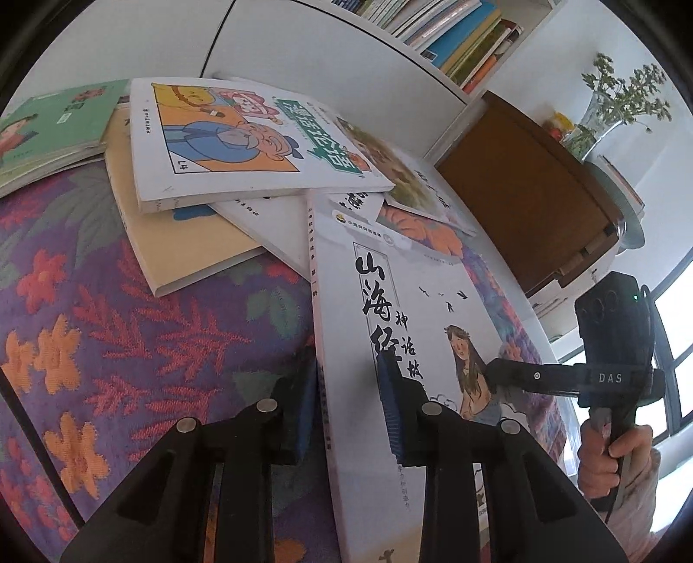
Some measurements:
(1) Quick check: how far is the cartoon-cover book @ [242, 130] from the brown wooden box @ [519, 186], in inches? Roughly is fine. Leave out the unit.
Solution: 18
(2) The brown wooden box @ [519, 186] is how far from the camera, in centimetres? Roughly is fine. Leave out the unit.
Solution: 38
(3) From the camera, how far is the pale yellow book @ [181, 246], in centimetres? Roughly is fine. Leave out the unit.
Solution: 10
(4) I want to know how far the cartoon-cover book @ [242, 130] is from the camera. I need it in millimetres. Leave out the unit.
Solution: 153
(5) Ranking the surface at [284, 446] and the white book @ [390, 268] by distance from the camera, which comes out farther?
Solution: white book @ [390, 268]
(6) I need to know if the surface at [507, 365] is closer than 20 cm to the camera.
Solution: yes
